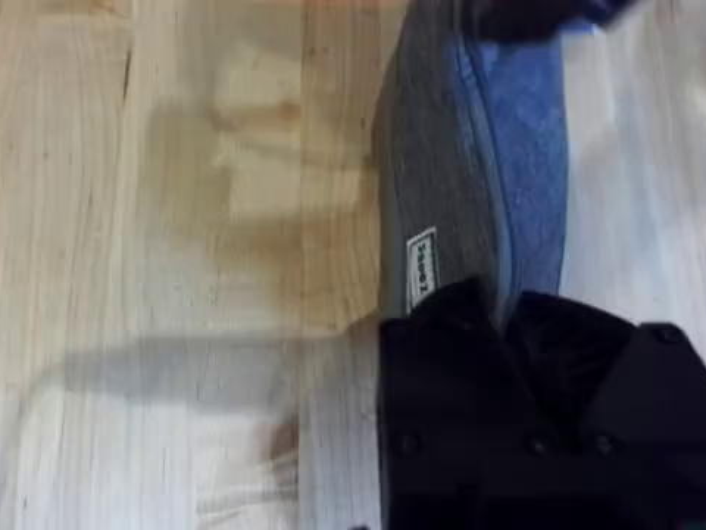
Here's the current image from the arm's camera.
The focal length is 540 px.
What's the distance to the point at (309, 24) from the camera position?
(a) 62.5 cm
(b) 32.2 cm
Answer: b
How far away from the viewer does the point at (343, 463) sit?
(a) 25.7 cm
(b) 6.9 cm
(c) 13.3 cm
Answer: a
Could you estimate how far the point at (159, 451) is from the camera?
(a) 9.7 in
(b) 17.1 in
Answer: a
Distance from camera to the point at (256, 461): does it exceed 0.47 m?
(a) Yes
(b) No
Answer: b
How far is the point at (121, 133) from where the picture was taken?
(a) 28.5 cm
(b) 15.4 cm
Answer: a
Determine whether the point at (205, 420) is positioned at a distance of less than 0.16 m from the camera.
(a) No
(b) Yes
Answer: a
